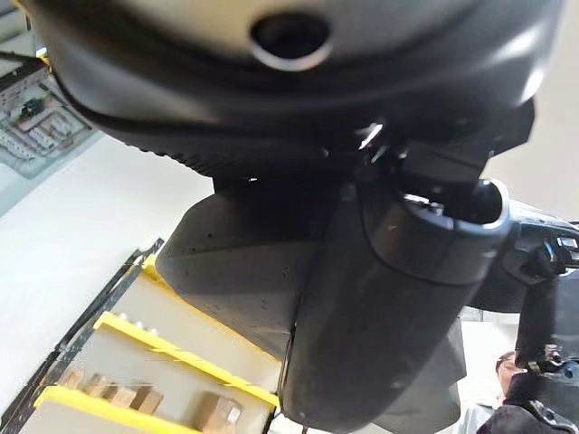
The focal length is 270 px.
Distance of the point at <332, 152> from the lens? 7.5 centimeters
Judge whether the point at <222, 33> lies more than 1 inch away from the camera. Yes
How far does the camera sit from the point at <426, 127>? 6.1 centimeters
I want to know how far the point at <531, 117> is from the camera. 6.6 centimeters
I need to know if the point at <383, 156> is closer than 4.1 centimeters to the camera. No
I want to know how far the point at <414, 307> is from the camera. 7.8 centimeters
